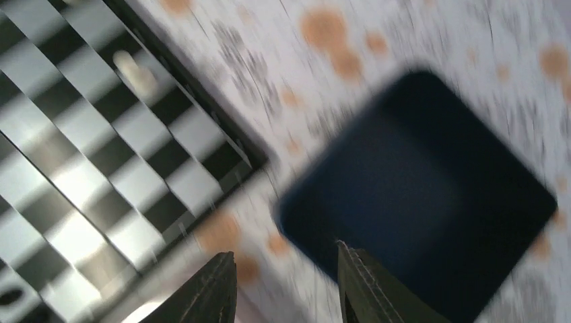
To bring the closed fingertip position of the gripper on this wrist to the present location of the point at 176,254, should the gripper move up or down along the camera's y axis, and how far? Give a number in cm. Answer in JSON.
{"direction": "down", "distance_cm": 4.6}

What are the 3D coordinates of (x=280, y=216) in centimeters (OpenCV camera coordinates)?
(-0.5, 3.9, 21.5)

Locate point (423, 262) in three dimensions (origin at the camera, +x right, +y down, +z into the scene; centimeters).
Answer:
(13.6, 9.8, 28.6)

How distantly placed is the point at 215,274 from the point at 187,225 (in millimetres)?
182

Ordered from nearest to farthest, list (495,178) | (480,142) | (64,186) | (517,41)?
(64,186), (480,142), (495,178), (517,41)

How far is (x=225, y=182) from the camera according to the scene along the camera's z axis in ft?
0.82

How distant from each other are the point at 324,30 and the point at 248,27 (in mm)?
76

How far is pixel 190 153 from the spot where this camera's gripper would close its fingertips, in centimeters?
17.8

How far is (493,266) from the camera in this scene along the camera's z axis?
25.0 cm

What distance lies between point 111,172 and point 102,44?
10.8 centimetres

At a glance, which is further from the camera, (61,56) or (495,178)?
(495,178)

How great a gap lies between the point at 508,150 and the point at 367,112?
0.423 ft

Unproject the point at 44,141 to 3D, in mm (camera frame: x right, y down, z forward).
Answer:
(-196, -18, 230)

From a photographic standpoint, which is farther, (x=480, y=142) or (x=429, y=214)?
(x=429, y=214)

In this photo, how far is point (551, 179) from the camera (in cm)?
31.2

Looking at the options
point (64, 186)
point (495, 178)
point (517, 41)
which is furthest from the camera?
point (517, 41)

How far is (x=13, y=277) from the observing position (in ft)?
0.73

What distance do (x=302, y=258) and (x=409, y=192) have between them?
0.12 m

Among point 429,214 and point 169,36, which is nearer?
point 169,36

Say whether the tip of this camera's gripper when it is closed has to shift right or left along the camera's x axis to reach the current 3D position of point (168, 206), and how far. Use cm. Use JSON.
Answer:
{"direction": "left", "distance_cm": 10.2}

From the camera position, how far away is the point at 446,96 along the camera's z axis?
24.4 centimetres

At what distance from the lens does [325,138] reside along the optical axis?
0.917ft

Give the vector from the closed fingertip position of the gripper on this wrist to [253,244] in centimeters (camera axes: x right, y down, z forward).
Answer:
(-3.3, 4.0, 17.1)

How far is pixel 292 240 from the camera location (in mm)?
215

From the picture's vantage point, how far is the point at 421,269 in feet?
0.94

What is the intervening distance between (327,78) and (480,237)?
219 millimetres

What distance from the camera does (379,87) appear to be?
290mm
